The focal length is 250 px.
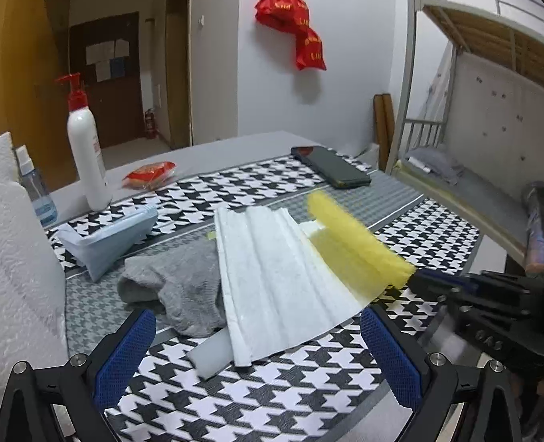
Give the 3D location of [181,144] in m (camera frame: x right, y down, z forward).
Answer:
(-1.059, -0.917, 2.663)

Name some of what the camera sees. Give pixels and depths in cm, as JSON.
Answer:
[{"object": "pale blue pouch", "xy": [112, 237], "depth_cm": 19.2}, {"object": "grey sock", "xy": [180, 285], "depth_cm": 16.3}]

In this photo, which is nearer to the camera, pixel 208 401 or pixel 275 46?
pixel 208 401

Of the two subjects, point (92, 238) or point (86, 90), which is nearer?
point (92, 238)

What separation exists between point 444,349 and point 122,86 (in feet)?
13.122

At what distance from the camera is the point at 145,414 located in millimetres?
104

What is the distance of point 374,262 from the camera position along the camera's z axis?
191 mm

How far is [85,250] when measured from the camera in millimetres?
172

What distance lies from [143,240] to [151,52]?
3.709 m

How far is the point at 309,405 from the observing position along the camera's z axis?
0.403ft

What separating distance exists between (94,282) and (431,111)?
2447mm

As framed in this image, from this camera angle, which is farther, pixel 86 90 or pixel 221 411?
pixel 86 90

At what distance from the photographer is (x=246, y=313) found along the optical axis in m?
0.159

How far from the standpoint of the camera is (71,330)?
0.141m

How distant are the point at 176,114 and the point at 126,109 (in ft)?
4.077

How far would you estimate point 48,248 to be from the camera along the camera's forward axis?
0.521 ft

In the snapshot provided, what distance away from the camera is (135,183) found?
33.6 centimetres

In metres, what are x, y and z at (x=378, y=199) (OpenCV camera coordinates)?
(0.163, -0.035, 0.352)
